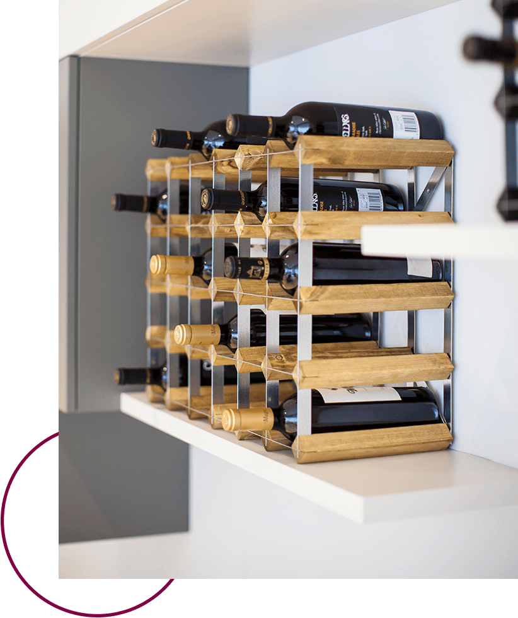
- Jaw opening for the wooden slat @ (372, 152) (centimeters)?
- Approx. 3.9 cm.
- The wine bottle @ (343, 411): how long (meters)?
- Approx. 0.280 m.
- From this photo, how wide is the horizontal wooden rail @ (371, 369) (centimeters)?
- Approx. 3.6 cm.
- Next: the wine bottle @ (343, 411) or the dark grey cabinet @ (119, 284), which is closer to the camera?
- The wine bottle.
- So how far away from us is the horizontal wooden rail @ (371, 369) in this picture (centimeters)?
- Approx. 145.0 cm.
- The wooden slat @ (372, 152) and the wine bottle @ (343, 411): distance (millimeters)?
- Approx. 337 mm.
